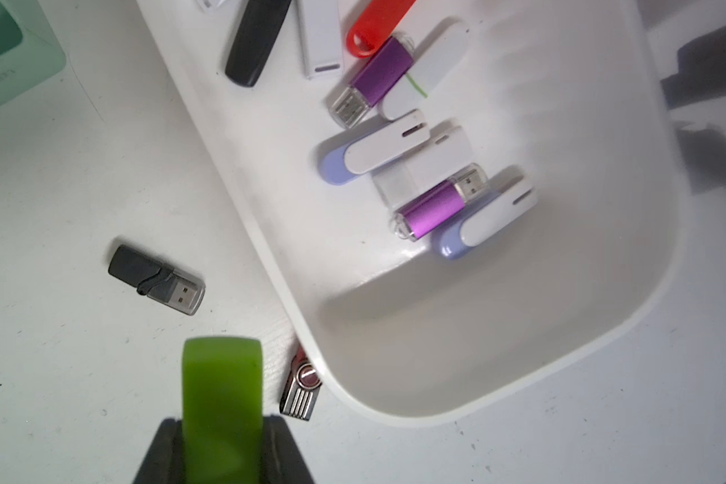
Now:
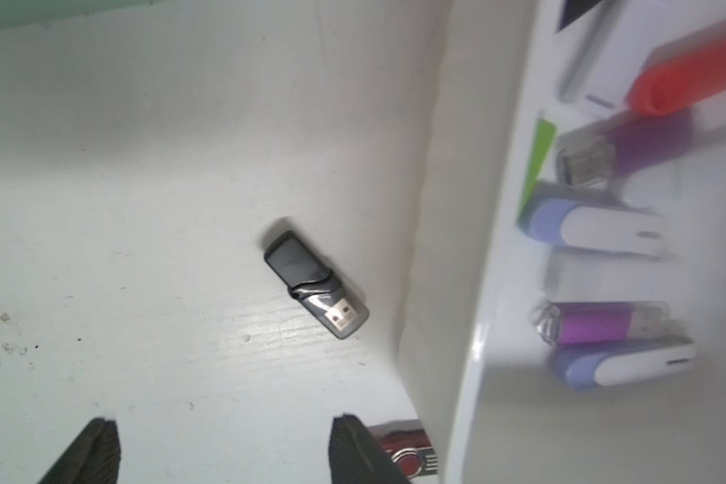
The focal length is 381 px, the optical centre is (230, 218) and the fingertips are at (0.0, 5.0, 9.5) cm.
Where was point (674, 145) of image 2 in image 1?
[399, 64]
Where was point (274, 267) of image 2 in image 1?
[118, 276]
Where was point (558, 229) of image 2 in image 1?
[345, 167]
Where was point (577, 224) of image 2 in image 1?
[354, 156]
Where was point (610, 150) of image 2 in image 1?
[356, 92]
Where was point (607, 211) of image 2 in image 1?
[371, 135]
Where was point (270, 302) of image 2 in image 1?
[132, 305]
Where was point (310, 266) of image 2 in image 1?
[144, 266]
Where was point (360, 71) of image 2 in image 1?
[133, 115]
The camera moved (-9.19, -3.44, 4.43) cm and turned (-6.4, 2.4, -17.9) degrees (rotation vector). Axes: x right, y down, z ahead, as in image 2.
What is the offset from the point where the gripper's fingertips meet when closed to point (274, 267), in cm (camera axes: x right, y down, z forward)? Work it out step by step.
In image 1: (118, 276)
Lens distortion: small
With the camera's turn undone = (118, 276) rotated by (6.4, -2.4, 17.9) degrees = (95, 194)
Shift in x = 95 - 274 = -179 px
Pixels from centre = 95 - 230 = -135 px
Depth = (focal length × move right - pixels from centre × move ahead) / shift = (381 × (-9.19) - (-135) × 4.43) / (-179) = (-3501.39 - (-598.05)) / (-179) = -2903.34 / (-179) = 16.2 cm
Right of the camera ≈ 1.9 cm
Down from the camera ≈ 1.9 cm
From the fingertips = (right, down, depth) - fingertips = (1.9, 1.9, 16.2) - (0.0, 5.0, 9.5) = (1.9, -3.1, 6.7) cm
If I closed now, would that point be between the fingertips? no
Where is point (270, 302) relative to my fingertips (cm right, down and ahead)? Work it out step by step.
In image 1: (132, 305)
Lens distortion: small
With the camera's turn undone = (132, 305) rotated by (6.4, -2.4, 17.9) degrees = (101, 226)
Shift in x = 101 - 270 = -169 px
Pixels from centre = 101 - 230 = -129 px
Depth = (focal length × move right - pixels from centre × move ahead) / shift = (381 × (-9.19) - (-129) × 4.43) / (-169) = (-3501.39 - (-571.47)) / (-169) = -2929.92 / (-169) = 17.3 cm
Right of the camera ≈ 1.8 cm
Down from the camera ≈ 3.5 cm
From the fingertips = (right, down, depth) - fingertips = (1.8, 3.5, 17.3) - (0.0, 5.0, 9.5) = (1.8, -1.5, 7.8) cm
If I closed now, would that point be between the fingertips? no
